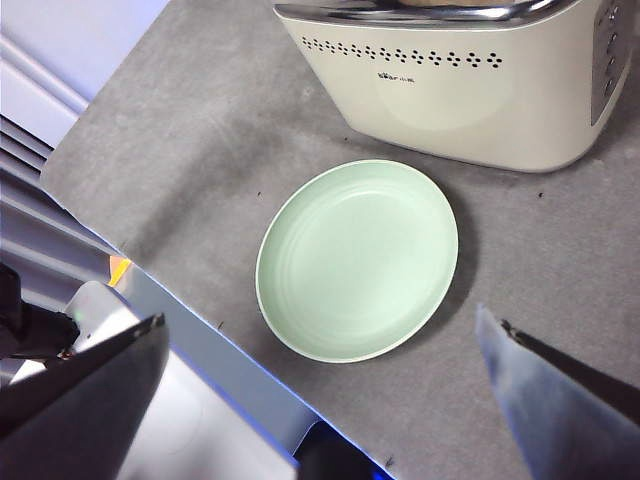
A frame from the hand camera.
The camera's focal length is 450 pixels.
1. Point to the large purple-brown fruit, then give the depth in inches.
can't see any large purple-brown fruit
2. The point at (625, 34) closer than the point at (286, 238)? (Y/N)
Y
3. I need to know: is the plate nearer the camera than the point at (8, 30) is? (Y/N)
Y
